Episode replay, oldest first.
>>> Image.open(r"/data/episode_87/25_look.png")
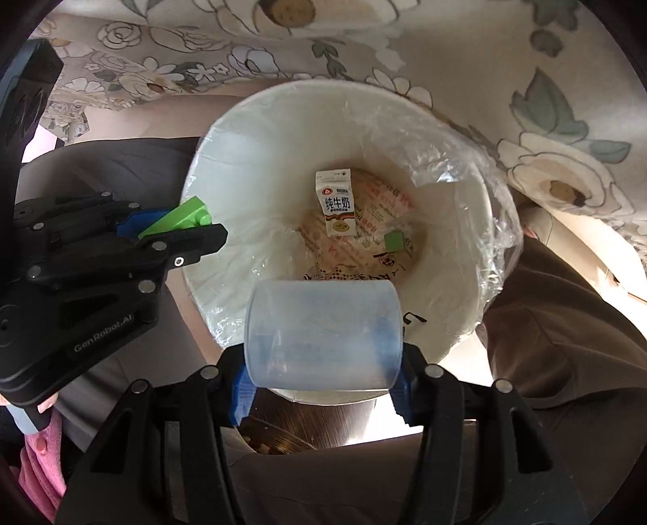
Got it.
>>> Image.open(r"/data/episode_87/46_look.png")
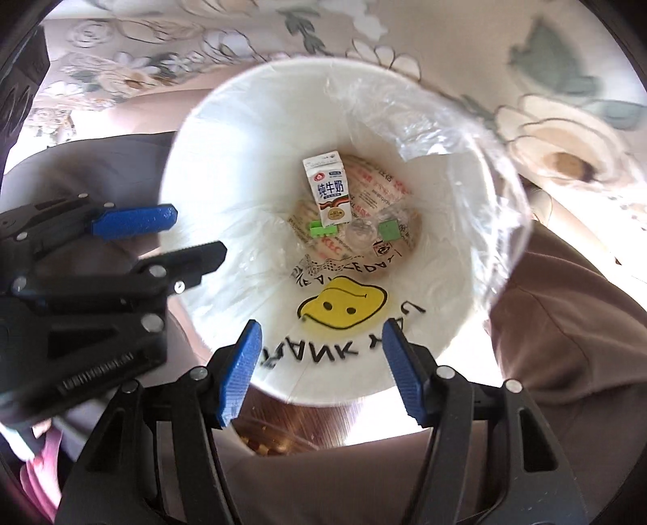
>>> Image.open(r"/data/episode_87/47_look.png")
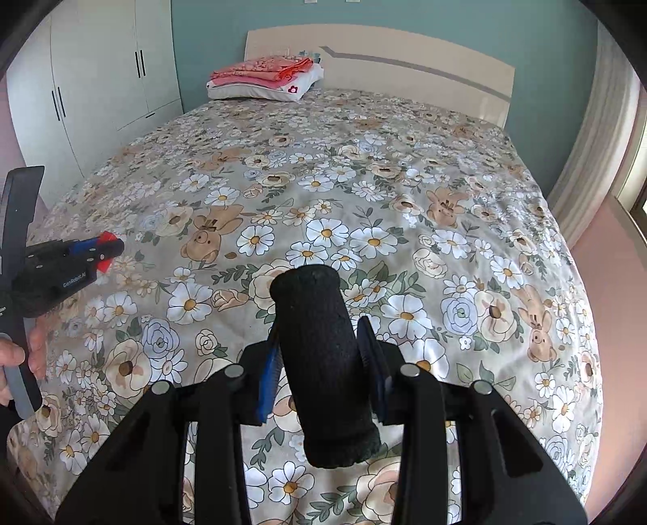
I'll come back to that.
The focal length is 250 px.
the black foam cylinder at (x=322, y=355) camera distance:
8.9 centimetres
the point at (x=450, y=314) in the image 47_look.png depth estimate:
32.0 centimetres
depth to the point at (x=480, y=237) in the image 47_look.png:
43.4 centimetres
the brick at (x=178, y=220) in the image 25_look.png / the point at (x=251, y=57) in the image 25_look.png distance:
13.0 centimetres
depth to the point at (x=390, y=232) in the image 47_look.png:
43.1 centimetres
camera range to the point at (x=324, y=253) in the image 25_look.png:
42.2 centimetres
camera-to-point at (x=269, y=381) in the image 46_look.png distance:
18.8 centimetres
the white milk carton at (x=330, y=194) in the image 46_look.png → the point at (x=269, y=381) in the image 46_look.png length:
24.8 centimetres
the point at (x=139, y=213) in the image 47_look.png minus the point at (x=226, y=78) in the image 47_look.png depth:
-59.2 centimetres
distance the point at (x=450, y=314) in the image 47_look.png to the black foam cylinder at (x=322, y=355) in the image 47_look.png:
30.0 centimetres
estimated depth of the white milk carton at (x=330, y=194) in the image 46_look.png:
33.3 centimetres
